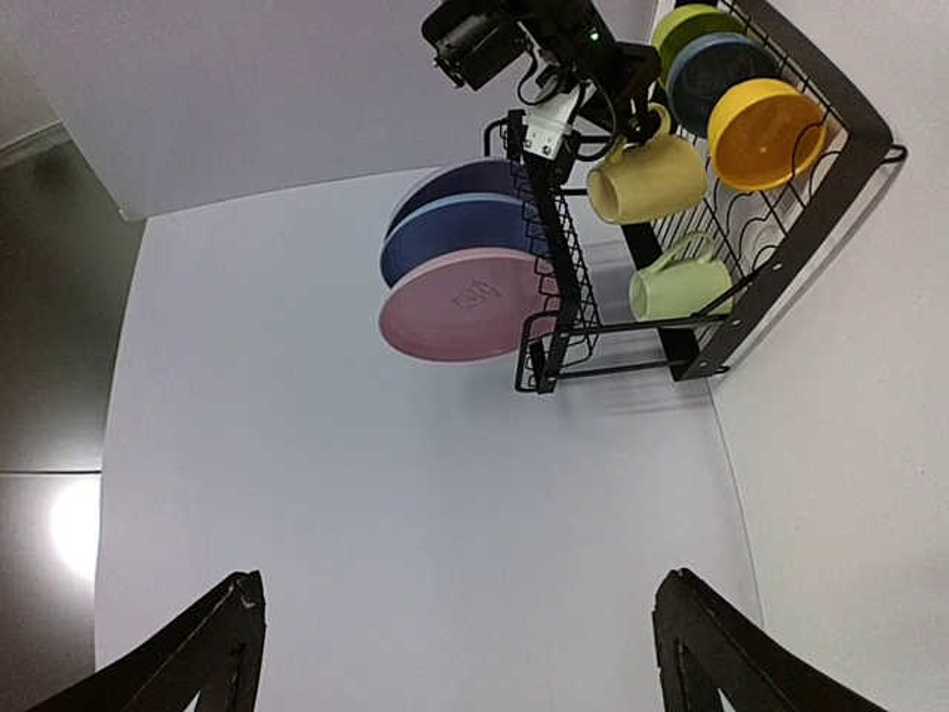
In a selfie-style mirrored version of this photo, is the mug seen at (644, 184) on the right side?
no
To slide the mug away from the centre of the photo, which side of it should I push, right or left?
left
